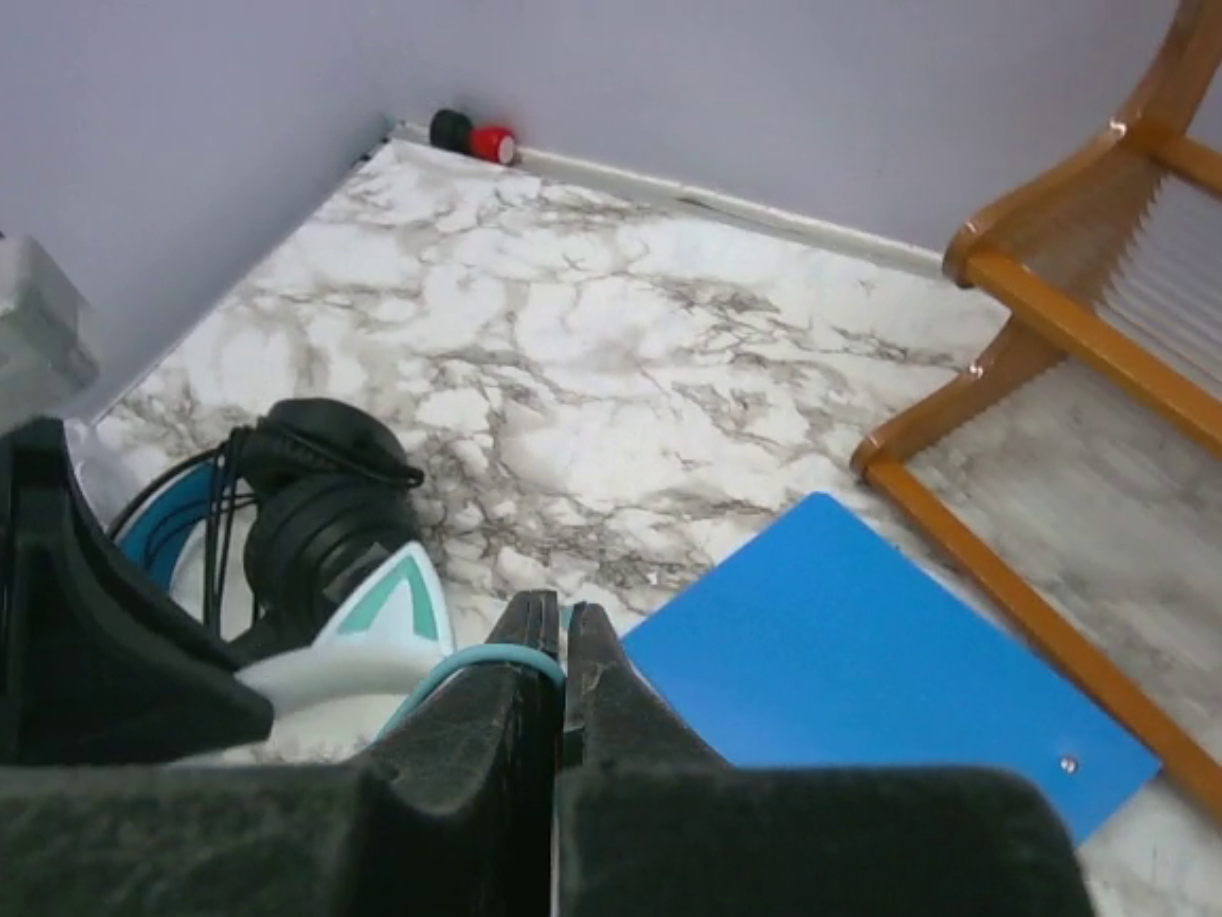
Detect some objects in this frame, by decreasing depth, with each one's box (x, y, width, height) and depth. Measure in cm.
red and black object: [430, 108, 89, 57]; 76.6 cm
blue folder: [625, 496, 533, 347]; 46.0 cm
black headphones: [110, 398, 314, 265]; 45.8 cm

